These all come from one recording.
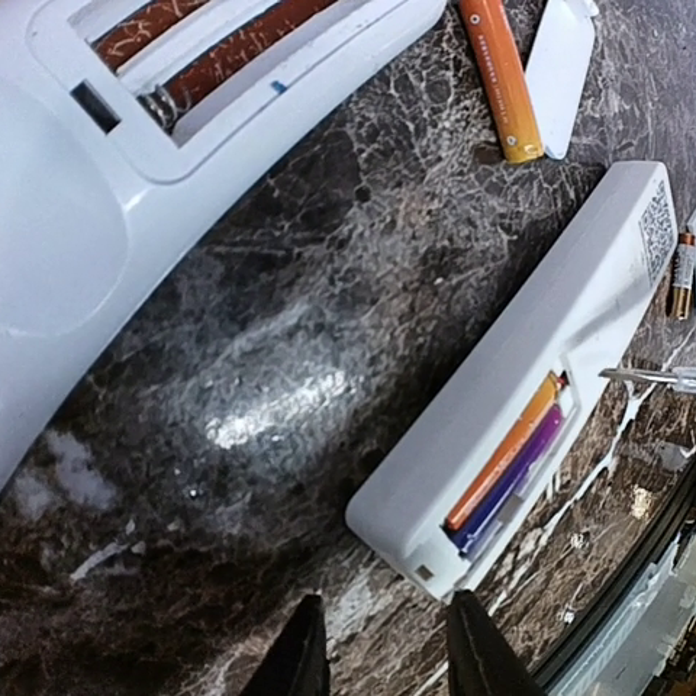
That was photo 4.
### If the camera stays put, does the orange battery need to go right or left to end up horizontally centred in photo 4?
Left.

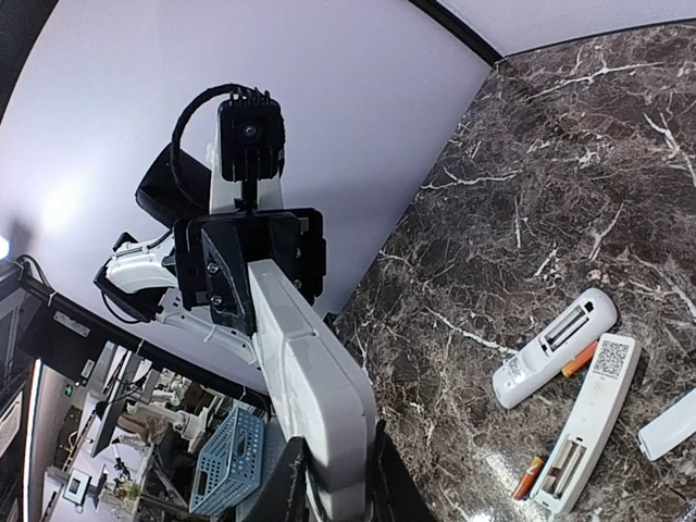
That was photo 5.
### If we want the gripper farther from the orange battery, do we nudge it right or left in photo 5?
Left.

